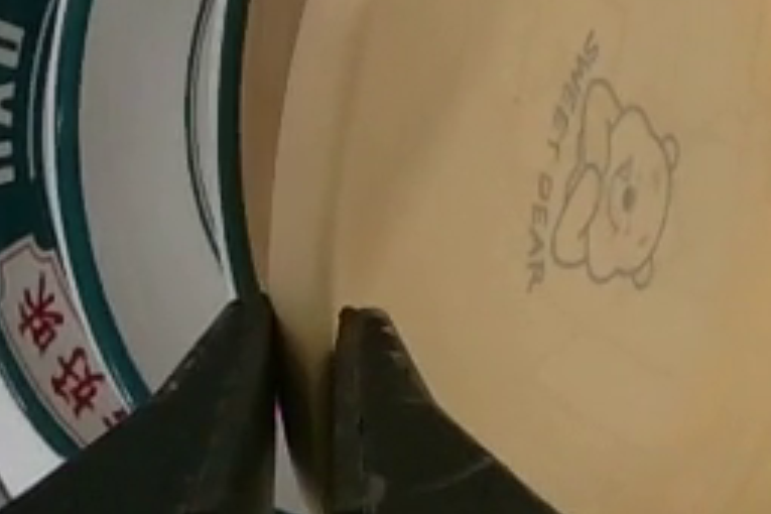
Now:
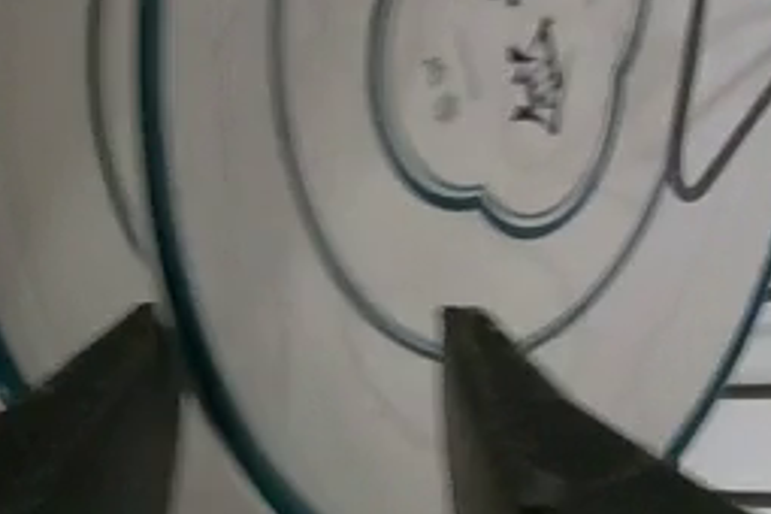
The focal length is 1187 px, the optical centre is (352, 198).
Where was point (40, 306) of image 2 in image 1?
[137, 281]
